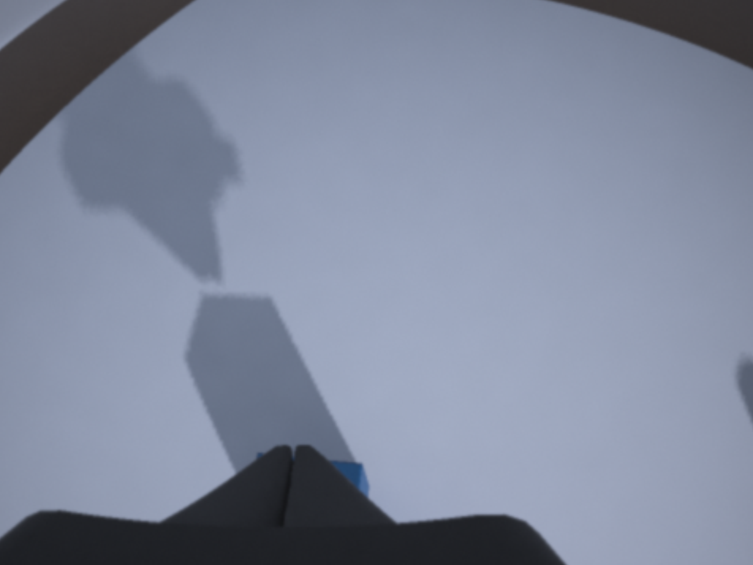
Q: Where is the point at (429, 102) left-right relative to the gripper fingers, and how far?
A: About 9.4 centimetres to the right, I think.
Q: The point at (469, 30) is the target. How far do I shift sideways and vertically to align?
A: Slide 15.8 centimetres to the right and 31.1 centimetres up.
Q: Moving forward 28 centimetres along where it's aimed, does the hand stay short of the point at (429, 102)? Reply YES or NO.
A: NO.
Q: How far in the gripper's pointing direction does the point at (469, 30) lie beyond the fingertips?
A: 27.0 centimetres along the approach axis.
